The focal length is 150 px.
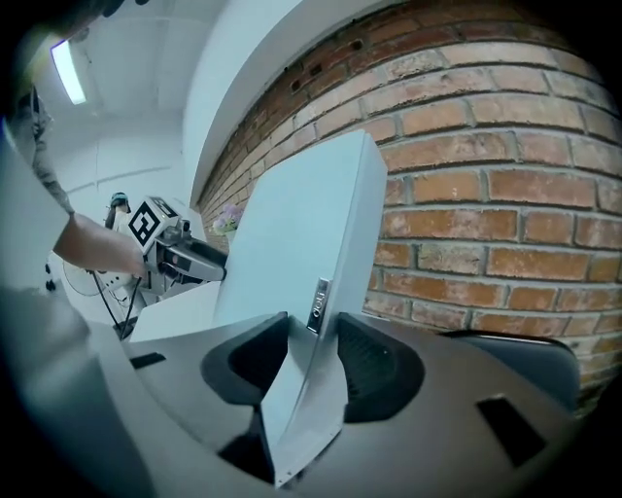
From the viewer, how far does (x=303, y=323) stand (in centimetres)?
11.0

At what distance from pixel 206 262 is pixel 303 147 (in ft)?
1.153

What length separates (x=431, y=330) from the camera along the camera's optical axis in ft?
0.776

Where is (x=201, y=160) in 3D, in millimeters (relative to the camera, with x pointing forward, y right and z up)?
(708, -675, 510)

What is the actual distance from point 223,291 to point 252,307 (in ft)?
0.318

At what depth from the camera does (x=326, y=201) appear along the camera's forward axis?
12.4 cm

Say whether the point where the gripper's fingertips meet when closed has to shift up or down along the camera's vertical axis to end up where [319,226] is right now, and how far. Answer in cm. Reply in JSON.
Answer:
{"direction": "up", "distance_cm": 6.7}

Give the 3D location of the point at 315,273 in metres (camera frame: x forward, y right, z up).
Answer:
(0.116, 0.003, -0.024)

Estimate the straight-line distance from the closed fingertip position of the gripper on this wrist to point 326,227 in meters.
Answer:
0.070

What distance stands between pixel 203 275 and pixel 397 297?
0.368 meters

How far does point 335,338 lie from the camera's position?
10.6cm

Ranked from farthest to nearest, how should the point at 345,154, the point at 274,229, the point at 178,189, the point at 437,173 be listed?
the point at 178,189, the point at 437,173, the point at 274,229, the point at 345,154

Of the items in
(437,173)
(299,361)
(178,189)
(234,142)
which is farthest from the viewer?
(178,189)

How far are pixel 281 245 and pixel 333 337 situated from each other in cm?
9.4

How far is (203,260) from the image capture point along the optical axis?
0.656 feet

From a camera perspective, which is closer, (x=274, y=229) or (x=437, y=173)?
(x=274, y=229)

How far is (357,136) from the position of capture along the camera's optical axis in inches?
5.00

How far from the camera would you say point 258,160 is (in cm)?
51.1

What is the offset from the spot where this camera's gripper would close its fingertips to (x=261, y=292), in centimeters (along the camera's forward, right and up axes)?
(3.7, -4.4, 0.2)

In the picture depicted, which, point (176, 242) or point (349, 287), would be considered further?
point (176, 242)

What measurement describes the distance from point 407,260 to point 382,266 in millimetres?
55

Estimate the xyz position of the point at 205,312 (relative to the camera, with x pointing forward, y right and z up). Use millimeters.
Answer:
(439, -387, -253)

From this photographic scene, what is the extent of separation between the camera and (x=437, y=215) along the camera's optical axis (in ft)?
0.652

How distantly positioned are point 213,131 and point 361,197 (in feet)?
2.501

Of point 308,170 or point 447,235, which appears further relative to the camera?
point 447,235

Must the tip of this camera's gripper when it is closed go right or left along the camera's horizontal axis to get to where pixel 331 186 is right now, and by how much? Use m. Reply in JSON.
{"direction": "right", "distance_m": 0.025}

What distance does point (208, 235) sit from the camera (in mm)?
1800
